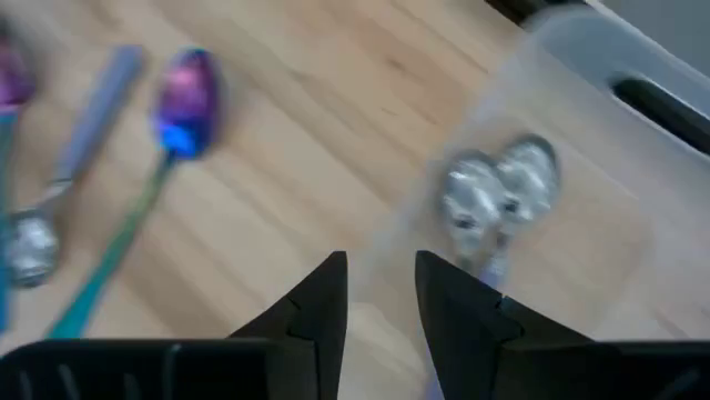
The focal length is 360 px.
Q: Which way should a virtual pan shift the view, right or left, so that the lavender handle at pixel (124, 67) drifts toward the centre?
(A) right
(B) left
A: B
Q: In a selfie-style mirrored version of this photo, is the lavender handle on the right side?
(A) yes
(B) no
A: A
